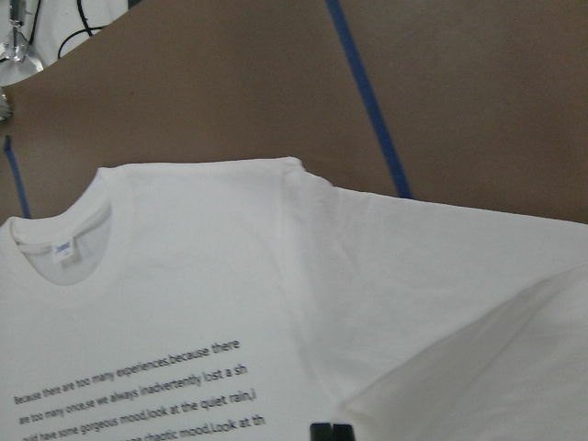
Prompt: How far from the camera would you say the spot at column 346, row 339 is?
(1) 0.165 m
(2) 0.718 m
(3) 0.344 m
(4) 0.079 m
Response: 3

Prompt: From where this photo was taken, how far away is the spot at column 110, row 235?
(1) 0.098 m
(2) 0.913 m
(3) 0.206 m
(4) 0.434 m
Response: 4

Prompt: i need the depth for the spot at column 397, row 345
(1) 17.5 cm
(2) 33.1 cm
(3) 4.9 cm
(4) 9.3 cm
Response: 2

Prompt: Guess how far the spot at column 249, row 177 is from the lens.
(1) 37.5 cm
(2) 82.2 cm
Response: 1

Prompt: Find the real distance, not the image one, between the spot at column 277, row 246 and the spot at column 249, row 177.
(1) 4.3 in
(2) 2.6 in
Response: 2

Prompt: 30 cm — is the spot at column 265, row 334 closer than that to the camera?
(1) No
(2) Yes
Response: 1

